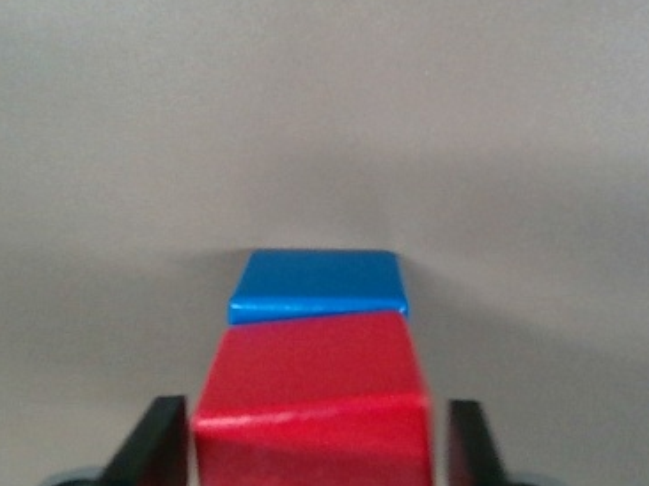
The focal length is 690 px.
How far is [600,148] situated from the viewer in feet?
0.73

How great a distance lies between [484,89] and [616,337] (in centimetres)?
10.1

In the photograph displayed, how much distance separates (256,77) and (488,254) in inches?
3.85

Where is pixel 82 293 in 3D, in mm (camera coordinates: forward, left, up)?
(242, 82, -17)

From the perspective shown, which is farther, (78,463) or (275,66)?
(78,463)

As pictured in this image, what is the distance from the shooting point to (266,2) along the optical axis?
21.3 cm

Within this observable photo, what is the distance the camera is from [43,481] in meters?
0.26

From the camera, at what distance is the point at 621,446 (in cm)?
25.2

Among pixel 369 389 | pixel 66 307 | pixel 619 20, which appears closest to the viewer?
pixel 369 389

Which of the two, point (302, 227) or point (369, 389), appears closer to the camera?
point (369, 389)

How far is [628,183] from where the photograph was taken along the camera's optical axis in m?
0.23

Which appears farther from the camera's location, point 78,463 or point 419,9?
point 78,463

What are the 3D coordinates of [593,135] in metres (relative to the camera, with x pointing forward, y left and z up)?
(0.221, -0.089, 0.036)

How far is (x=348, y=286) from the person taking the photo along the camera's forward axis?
8.01 inches

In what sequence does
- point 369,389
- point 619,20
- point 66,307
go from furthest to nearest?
point 66,307 → point 619,20 → point 369,389

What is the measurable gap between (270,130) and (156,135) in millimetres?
37

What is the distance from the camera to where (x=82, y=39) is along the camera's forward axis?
0.22 m

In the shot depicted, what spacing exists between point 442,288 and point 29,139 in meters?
0.15

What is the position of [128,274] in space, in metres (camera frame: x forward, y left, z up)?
(0.239, 0.066, -0.010)

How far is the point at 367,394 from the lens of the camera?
0.15 m

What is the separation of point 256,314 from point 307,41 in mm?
88

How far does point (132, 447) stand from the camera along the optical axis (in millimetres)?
139

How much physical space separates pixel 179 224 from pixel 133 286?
28 millimetres
